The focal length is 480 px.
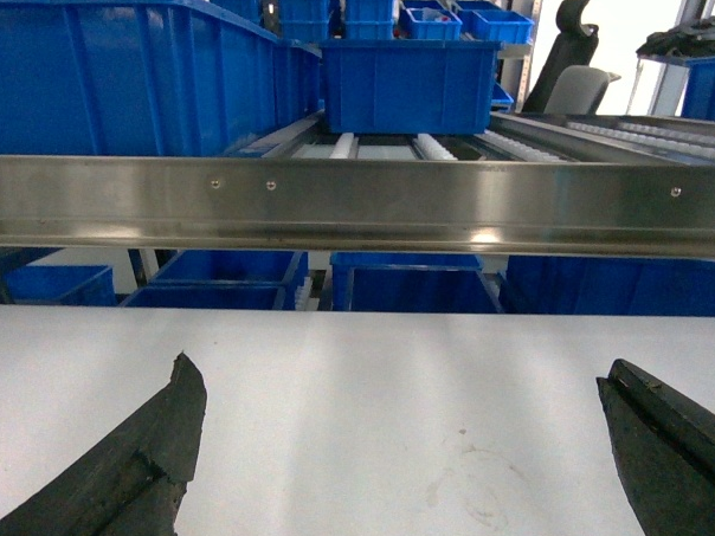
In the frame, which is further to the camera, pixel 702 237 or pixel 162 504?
pixel 702 237

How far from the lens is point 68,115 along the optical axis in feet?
1.581

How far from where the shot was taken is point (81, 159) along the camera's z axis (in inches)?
18.99

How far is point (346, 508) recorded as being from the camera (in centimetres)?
34.7

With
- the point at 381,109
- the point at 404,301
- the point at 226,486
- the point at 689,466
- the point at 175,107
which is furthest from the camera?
the point at 404,301

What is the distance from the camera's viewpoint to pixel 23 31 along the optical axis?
1.475ft

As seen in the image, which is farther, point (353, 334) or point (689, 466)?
point (353, 334)

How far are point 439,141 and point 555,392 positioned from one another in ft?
1.988

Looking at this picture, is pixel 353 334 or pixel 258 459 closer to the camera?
pixel 258 459

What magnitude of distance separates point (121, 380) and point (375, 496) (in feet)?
0.912

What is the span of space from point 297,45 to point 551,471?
2.687ft

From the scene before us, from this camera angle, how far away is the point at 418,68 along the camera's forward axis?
2.913ft

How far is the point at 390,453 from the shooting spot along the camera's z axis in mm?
389

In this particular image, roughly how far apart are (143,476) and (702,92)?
1.393 metres

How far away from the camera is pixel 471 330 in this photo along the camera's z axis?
543 millimetres

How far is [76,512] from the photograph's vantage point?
0.227ft

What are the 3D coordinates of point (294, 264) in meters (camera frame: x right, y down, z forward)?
(-0.158, -0.008, 1.197)

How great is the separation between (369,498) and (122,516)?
31.0 cm

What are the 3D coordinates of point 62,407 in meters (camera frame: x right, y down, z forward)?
(-0.271, 0.128, 0.438)

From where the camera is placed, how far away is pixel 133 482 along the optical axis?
0.259 ft

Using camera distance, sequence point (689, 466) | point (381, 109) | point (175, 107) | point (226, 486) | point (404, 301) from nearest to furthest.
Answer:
point (689, 466) < point (226, 486) < point (175, 107) < point (381, 109) < point (404, 301)

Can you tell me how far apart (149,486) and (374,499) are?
1.003 ft

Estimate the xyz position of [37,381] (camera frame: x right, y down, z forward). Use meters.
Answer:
(-0.315, 0.112, 0.470)
